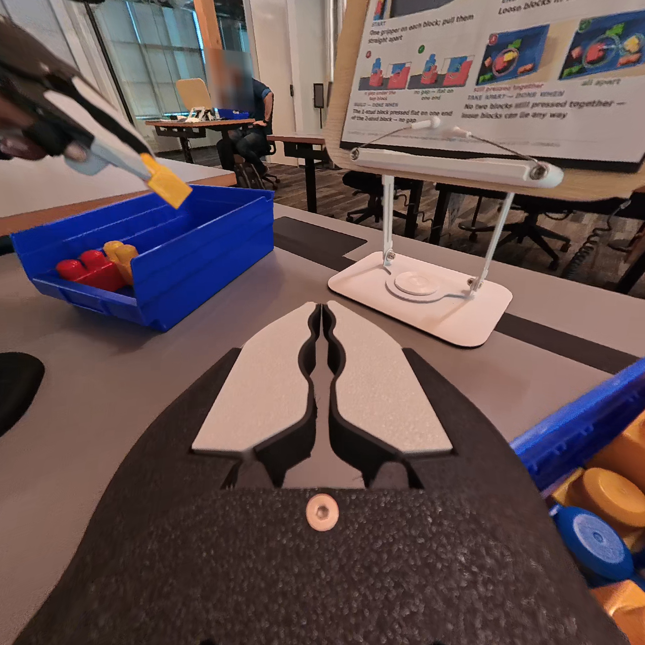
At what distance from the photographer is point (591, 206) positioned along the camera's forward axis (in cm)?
115.1

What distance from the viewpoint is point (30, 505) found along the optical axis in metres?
0.191

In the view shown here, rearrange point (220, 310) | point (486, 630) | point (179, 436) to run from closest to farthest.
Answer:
point (486, 630) → point (179, 436) → point (220, 310)

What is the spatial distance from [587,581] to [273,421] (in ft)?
0.529

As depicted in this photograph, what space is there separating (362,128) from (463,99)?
0.113 metres

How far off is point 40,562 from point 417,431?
25.0cm

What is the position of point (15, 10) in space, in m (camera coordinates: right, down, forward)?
(-4.400, -4.467, 3.880)

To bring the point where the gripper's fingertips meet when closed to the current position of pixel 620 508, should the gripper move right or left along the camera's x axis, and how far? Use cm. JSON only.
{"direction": "right", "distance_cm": 14.3}

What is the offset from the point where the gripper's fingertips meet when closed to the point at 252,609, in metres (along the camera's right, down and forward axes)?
(-0.010, 0.050, -0.105)

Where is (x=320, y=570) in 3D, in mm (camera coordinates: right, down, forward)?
(0, 39, 43)

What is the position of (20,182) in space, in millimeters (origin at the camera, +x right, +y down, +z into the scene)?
(-871, -403, 781)

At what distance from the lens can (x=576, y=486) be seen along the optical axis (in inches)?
5.76

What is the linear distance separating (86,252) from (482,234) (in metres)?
2.712

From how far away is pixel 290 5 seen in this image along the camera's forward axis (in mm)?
3803

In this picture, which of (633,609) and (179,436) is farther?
(633,609)

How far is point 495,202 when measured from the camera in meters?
3.101

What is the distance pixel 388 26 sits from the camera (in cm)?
28.8

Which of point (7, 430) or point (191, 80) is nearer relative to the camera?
point (7, 430)

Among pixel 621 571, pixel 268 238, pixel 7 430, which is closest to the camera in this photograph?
pixel 621 571

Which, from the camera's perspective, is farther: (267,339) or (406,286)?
(406,286)

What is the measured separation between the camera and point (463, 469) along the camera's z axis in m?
0.060

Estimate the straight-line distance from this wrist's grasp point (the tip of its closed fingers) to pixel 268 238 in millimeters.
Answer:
385

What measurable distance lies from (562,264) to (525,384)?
2.241 meters

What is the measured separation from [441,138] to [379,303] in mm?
190

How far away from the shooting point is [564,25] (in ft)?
0.678

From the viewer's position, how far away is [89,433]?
23.3cm

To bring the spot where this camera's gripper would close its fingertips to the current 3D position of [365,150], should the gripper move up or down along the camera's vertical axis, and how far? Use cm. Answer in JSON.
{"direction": "up", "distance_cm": 19.1}
